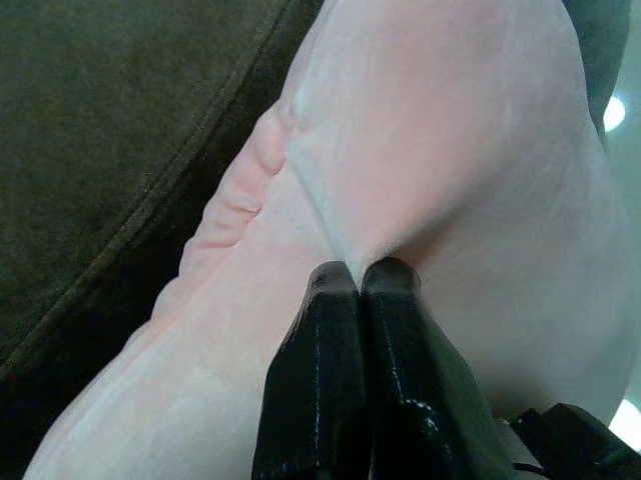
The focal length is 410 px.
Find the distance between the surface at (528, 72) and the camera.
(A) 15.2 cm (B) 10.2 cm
B
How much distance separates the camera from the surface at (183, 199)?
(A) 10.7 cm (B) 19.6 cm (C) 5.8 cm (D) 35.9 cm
B
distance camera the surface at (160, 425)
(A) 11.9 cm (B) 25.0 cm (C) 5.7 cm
A
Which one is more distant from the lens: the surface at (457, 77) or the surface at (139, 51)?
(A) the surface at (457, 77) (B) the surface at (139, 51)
B
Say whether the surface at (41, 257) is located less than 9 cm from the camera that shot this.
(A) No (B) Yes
A
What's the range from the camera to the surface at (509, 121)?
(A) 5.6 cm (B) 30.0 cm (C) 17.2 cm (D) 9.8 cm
D
